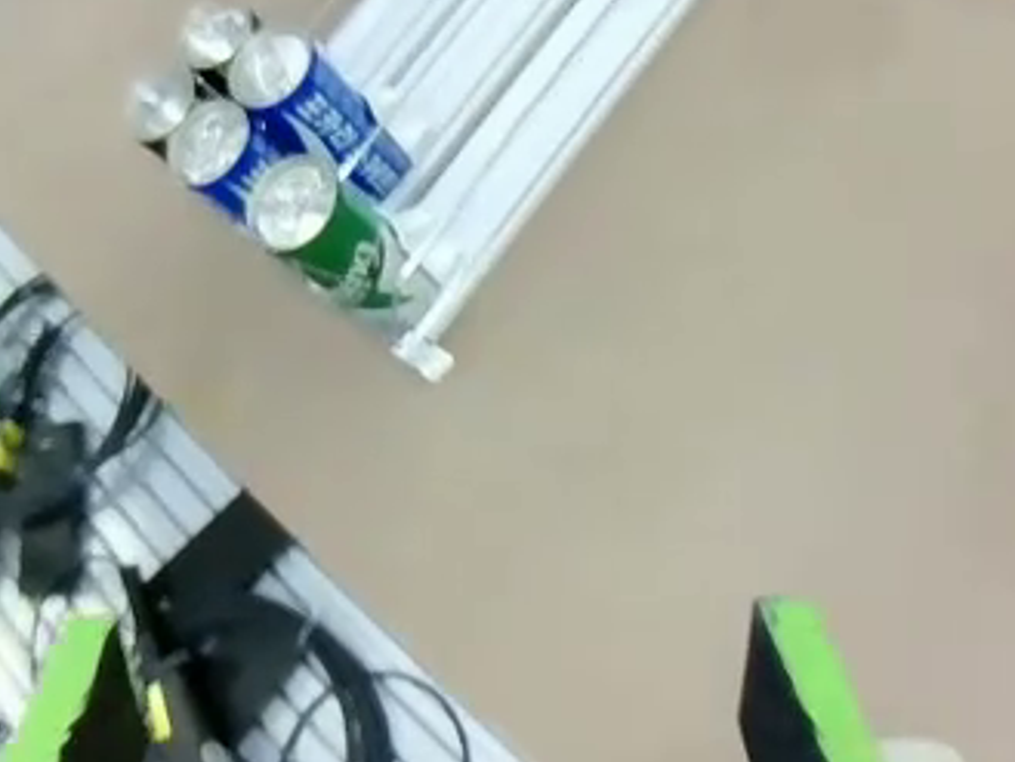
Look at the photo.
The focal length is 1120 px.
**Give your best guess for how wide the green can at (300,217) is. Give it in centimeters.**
4.9 centimeters wide.

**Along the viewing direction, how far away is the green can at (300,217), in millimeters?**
It's roughly 553 millimeters from the lens.

